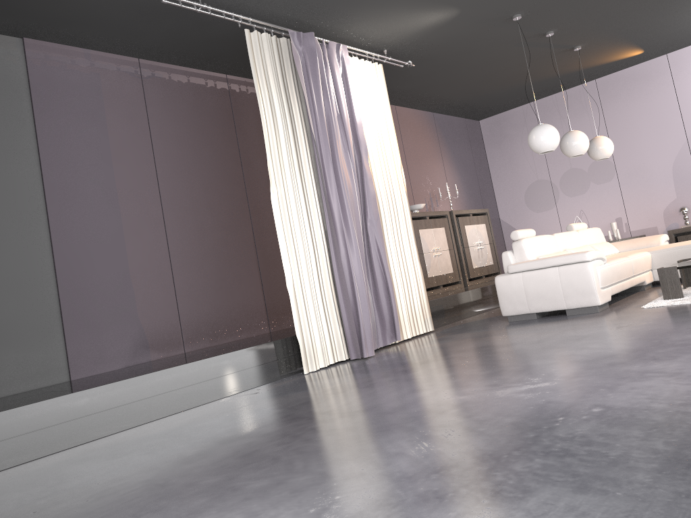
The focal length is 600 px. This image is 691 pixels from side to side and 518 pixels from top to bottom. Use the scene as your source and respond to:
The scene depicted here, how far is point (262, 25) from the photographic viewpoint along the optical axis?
17.3 ft

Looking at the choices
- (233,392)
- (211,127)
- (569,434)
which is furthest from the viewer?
(211,127)

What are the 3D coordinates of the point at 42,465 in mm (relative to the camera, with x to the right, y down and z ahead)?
(-1560, 1216, 3075)

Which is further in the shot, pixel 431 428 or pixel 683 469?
pixel 431 428

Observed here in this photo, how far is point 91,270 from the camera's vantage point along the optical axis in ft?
15.6

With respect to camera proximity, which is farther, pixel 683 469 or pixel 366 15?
pixel 366 15

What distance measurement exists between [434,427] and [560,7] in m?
5.12

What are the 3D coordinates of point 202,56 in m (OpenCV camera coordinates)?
(-1.36, -1.64, 5.68)

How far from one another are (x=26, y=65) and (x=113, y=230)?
4.73 feet

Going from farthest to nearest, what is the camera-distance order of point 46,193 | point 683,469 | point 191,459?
point 46,193
point 191,459
point 683,469

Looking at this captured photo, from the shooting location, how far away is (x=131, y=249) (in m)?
5.04

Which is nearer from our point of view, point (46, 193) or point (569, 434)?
point (569, 434)

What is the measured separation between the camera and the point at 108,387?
3643mm

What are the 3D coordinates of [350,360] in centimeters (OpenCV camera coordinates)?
(4, 110, 501)

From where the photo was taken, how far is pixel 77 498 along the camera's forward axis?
7.65 ft

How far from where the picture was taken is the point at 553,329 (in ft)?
15.1

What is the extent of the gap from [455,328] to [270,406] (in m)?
2.93

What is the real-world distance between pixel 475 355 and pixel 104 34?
3864 mm

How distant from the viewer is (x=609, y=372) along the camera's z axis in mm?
2802

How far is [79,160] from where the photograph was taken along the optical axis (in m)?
4.85

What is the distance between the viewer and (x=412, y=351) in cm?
488

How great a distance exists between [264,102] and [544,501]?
4005 mm

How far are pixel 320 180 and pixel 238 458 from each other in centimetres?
293
